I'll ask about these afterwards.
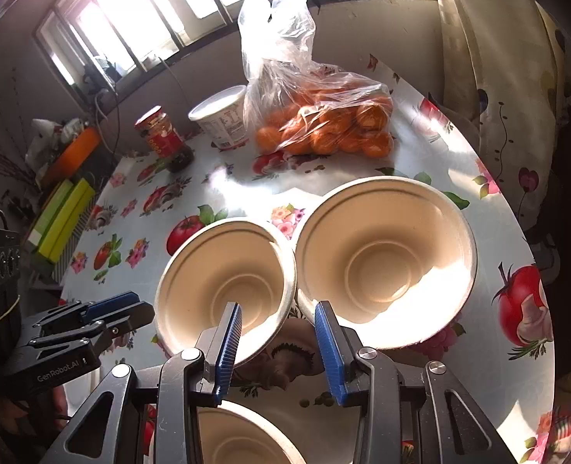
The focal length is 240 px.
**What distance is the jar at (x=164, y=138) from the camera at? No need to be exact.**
15 in.

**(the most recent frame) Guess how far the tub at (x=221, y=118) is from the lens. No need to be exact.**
14 in.

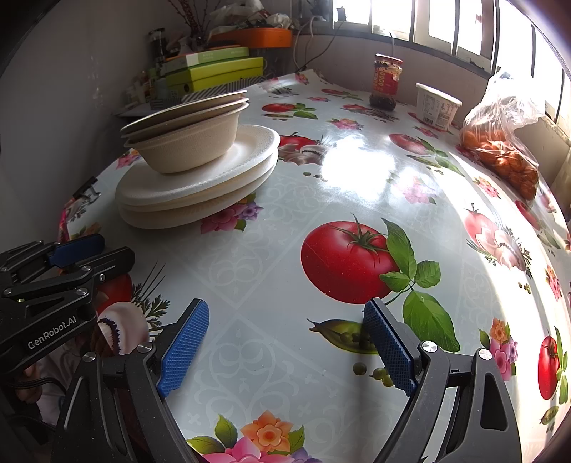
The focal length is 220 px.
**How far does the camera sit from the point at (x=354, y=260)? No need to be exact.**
6 in.

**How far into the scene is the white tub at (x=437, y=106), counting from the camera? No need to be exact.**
13 in.

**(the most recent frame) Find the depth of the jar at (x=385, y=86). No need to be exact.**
14 in.

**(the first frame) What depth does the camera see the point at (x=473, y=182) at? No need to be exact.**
7 in.

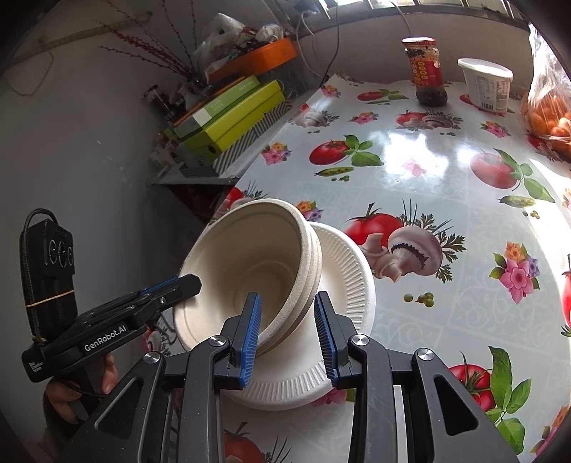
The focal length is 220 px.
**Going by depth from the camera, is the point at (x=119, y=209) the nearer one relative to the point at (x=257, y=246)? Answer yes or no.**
No.

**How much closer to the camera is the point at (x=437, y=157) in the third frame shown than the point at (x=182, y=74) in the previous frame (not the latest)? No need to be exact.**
8 in.

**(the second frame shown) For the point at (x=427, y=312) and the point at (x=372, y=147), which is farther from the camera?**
The point at (x=372, y=147).

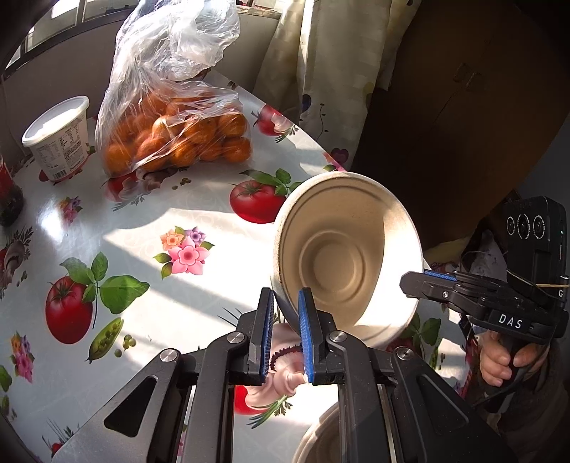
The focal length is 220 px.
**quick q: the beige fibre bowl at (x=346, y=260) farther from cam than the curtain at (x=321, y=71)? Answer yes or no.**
No.

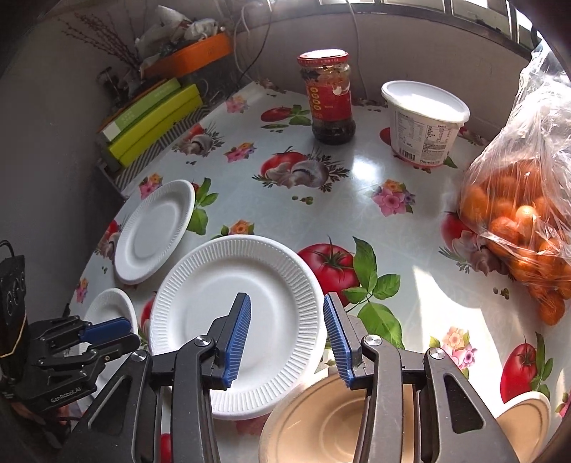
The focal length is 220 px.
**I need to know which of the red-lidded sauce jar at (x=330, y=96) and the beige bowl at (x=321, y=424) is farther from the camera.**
The red-lidded sauce jar.

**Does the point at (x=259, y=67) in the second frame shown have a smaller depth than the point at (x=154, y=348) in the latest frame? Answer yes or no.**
No.

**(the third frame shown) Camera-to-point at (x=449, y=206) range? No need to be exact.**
7 in.

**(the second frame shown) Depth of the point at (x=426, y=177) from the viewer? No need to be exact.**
8 in.

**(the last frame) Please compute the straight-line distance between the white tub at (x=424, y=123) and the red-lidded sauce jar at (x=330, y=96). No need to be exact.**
5 in.

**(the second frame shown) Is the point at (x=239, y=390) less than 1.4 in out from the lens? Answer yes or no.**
No.

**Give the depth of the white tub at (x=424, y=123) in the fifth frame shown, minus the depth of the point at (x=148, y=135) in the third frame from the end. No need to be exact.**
-25 in.

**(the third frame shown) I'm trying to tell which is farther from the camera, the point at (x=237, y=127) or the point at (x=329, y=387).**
The point at (x=237, y=127).

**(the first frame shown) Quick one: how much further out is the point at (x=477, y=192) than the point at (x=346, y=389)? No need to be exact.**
5 in.

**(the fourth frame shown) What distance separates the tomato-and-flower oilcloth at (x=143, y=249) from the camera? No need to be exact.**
7 in.

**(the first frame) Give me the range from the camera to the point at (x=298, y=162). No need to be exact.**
13 in.

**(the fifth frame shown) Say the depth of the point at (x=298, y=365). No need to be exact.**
6 in.

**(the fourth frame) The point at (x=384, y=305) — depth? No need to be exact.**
6 in.

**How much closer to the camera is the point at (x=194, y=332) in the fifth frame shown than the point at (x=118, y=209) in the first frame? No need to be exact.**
11 in.

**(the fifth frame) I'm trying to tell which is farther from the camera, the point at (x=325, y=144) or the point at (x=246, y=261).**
The point at (x=325, y=144).

